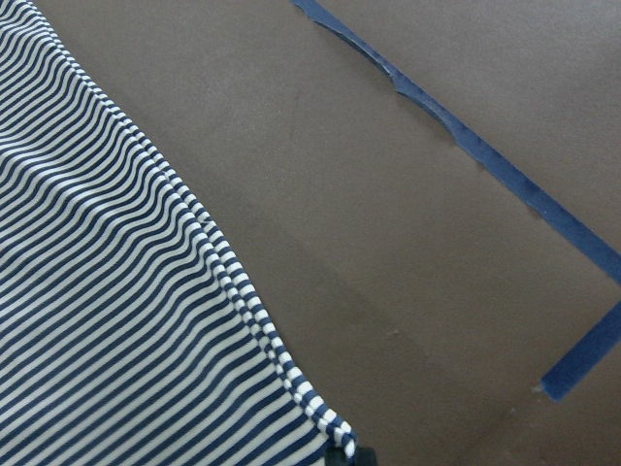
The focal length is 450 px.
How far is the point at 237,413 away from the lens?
0.179m

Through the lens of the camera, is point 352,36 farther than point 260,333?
Yes

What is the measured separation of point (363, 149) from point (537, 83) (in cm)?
9.1

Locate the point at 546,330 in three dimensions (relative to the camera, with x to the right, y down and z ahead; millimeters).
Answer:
(96, 41, 184)

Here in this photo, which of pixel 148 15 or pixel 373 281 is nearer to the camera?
pixel 373 281

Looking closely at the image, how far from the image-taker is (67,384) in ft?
0.647

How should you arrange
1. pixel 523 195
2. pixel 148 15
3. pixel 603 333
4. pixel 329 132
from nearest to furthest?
1. pixel 603 333
2. pixel 523 195
3. pixel 329 132
4. pixel 148 15

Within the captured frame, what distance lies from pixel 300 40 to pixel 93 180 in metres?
0.132

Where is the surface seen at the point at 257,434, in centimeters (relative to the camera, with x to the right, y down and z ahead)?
(-2.1, 7.9, 17.5)

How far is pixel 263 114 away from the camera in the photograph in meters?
0.235

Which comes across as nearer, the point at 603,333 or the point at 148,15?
the point at 603,333

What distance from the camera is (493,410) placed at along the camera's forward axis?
0.177 metres

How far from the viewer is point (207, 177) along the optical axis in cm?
22.8

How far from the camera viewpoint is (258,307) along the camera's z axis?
7.28 inches

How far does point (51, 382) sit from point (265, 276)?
105 mm

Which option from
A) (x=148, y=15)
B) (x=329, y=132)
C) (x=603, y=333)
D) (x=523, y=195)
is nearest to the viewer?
(x=603, y=333)

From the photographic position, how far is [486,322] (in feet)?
0.617

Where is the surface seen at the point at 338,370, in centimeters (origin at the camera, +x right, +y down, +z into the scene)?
(1.1, 5.9, 19.0)

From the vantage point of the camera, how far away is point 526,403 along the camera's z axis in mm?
177

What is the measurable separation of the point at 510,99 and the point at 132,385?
0.719 feet

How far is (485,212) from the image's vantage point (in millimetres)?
203

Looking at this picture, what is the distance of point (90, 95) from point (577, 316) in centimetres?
25.9

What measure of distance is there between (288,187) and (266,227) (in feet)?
0.075
